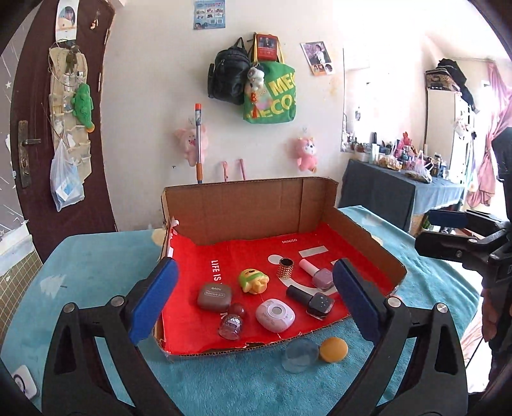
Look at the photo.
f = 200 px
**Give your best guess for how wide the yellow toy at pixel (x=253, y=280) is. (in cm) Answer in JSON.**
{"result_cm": 4.5}

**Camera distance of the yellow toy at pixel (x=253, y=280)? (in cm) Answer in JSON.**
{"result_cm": 27.5}

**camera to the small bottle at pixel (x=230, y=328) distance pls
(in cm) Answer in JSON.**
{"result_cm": 20.4}

